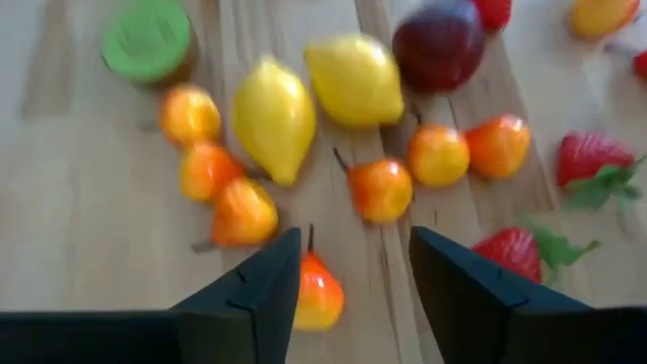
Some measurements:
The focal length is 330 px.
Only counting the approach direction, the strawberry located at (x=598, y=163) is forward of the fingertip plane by 0.06 metres.
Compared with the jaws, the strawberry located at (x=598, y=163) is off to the right.
